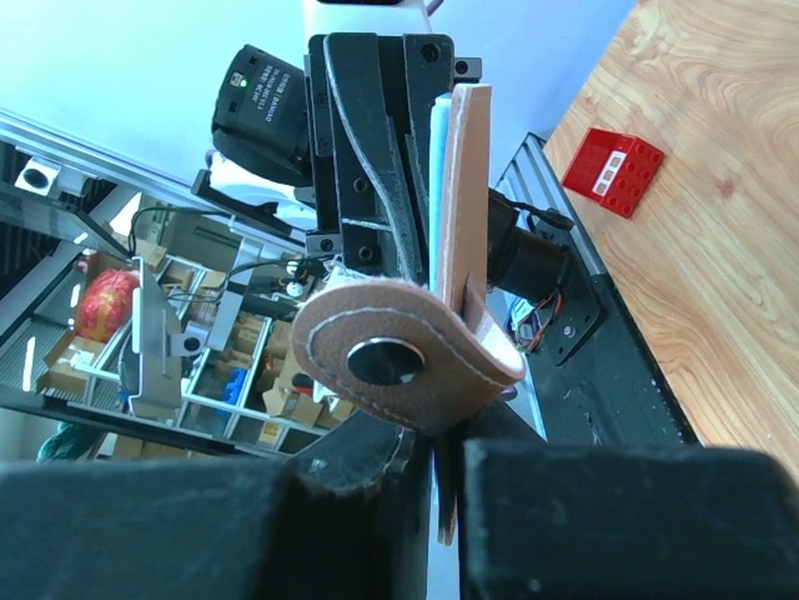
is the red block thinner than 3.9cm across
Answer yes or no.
No
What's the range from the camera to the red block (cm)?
45.8
